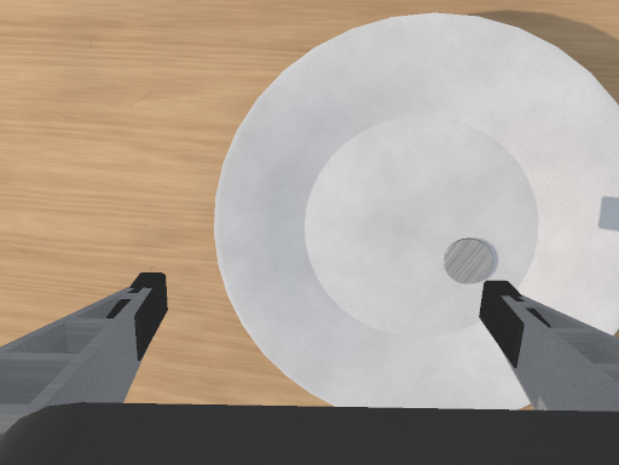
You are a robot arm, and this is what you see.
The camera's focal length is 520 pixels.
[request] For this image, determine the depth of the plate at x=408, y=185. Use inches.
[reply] 10.8 inches.
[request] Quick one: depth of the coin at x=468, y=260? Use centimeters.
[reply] 27.9 centimeters.
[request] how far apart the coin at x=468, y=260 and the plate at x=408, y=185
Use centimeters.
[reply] 5.1 centimeters.
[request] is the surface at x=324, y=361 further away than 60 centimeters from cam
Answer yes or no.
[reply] No.
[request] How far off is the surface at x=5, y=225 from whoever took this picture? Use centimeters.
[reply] 32.5 centimeters.
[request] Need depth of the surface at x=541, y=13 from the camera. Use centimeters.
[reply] 24.7 centimeters.
